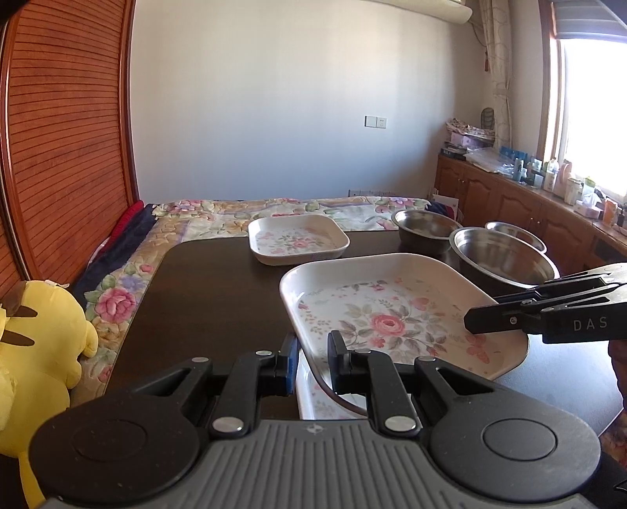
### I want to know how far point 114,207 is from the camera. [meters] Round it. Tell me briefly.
Maybe 0.93 metres.

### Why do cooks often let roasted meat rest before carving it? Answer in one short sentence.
Resting helps the meat keep more of its juices when it is cut.

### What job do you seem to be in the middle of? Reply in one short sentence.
I seem to be moving or stacking flower-patterned dishes on a table.

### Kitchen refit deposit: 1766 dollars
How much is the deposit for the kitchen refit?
1766 dollars

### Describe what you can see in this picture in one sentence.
A black gripper is at a white floral tray over a dark table with metal bowls and other dishes, in a bedroom with a flowered bedspread, a wooden slatted panel and a yellow plush toy.

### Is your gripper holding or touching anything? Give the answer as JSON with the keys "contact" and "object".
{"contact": true, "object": "white tray with a floral pattern"}

